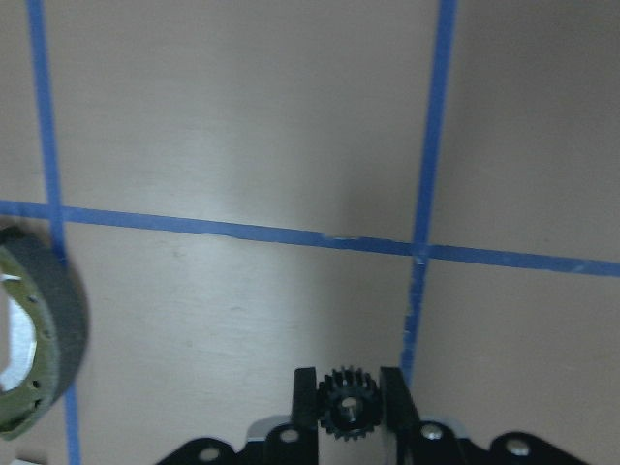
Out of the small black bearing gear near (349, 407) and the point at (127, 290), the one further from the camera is the point at (127, 290).
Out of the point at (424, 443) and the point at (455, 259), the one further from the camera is the point at (455, 259).
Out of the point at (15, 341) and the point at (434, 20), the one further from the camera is the point at (15, 341).
